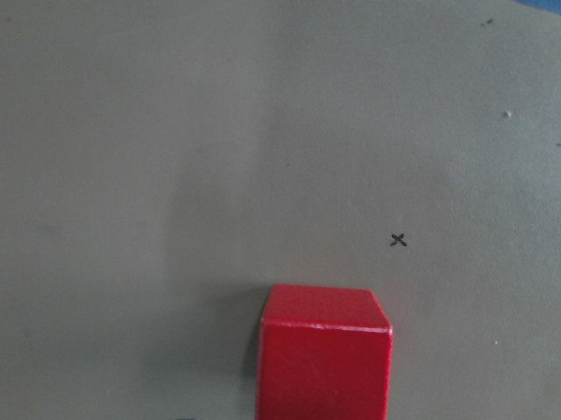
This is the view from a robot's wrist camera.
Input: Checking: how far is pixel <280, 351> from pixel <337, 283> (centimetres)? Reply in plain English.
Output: I'd say 5.8cm.
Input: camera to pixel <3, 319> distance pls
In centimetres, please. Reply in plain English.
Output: 21.1cm or so.
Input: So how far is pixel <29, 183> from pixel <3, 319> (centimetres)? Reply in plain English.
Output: Close to 7.4cm.
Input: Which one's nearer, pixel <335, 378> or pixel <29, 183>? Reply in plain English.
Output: Pixel <335, 378> sits closer.
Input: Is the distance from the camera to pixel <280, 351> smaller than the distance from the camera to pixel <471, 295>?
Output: Yes
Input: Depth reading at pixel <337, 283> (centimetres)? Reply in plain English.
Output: Somewhere near 19.9cm.
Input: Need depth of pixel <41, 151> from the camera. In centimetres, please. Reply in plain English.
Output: Somewhere near 20.2cm.
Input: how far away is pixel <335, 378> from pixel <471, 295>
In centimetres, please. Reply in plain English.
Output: I get 8.7cm.
